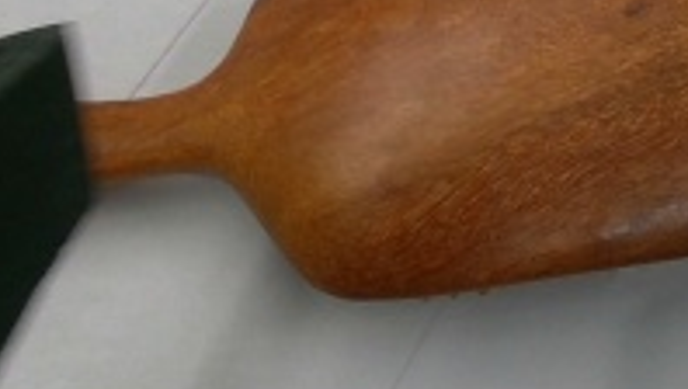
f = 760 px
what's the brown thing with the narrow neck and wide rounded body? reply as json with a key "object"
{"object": "a smooth paddle-shaped item with a handle, maybe the back of a hairbrush"}
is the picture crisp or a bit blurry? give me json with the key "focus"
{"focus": "a bit blurry"}
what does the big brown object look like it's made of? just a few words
smooth, polished wood
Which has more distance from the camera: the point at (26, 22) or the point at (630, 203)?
point at (26, 22)
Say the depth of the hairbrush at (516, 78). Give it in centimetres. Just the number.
15
